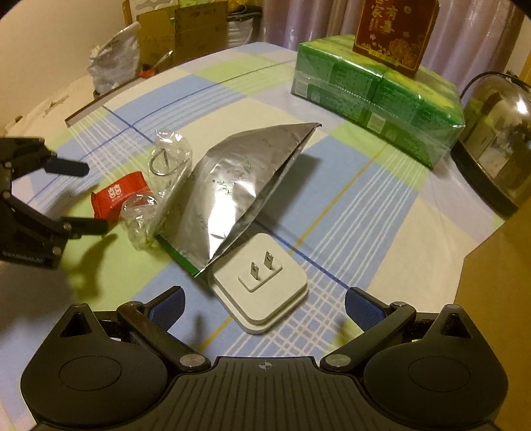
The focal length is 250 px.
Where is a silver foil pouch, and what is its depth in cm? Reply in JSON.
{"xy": [231, 183], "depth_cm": 18.4}
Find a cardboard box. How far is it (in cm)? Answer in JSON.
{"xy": [388, 42], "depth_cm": 24.5}
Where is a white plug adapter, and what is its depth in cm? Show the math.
Location: (257, 280)
Endpoints: (232, 251), (285, 314)
Size in pixels = √((285 - 232)² + (314 - 251)²) = 82 px
True size ≈ 5.9 cm
Depth = focal length × true size / size in pixels = 250 × 5.9 / 82 = 18.0 cm
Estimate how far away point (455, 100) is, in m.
0.260
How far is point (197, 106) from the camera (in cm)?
31.8
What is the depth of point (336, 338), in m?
0.175
